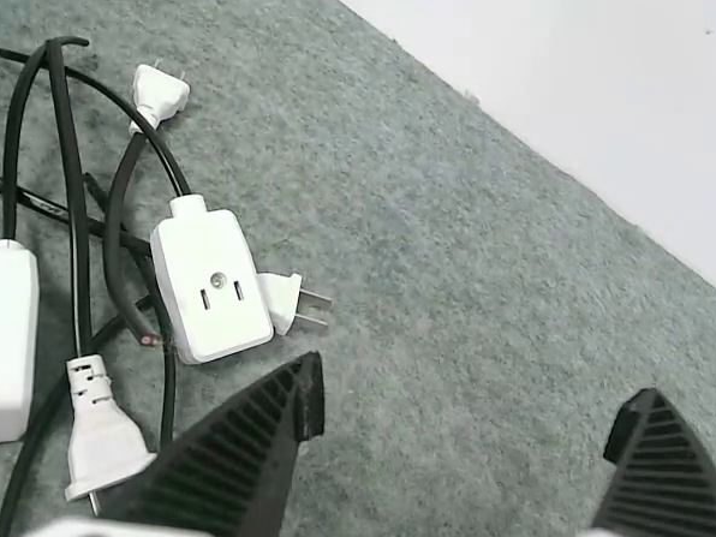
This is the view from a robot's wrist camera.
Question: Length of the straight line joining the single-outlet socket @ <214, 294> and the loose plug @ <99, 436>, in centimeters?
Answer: 6.0 cm

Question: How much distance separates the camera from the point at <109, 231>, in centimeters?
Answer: 19.5 cm

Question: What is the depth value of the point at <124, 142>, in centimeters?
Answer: 23.5 cm

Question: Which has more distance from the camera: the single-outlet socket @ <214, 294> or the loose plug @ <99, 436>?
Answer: the single-outlet socket

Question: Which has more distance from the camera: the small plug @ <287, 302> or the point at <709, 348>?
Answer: the point at <709, 348>

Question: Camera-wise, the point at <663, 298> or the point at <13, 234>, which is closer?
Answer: the point at <13, 234>

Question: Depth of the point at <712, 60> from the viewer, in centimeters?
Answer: 35.5 cm

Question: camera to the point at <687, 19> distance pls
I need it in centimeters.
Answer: 34.8 cm

